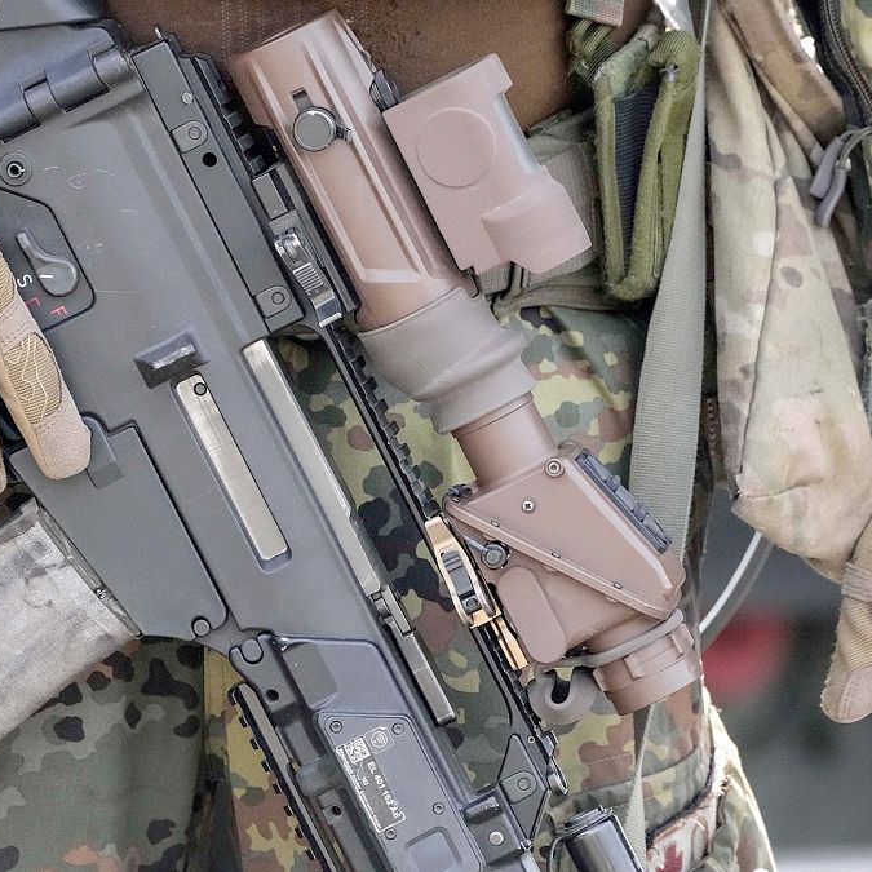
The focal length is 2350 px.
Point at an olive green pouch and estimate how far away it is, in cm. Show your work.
Location: (640, 153)
Edge pixels: (628, 301), (653, 29)
Size in the image = sqrt((653 - 628)**2 + (301 - 29)**2) = 273 px
Real size ~ 11.0 cm
Depth = focal length * real size / size in the image = 2350 * 11.0 / 273 = 94.7 cm
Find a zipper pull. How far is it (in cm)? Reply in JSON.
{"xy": [836, 169], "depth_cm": 98.8}
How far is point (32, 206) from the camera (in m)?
0.887
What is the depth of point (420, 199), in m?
0.895
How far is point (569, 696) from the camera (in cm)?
91.4
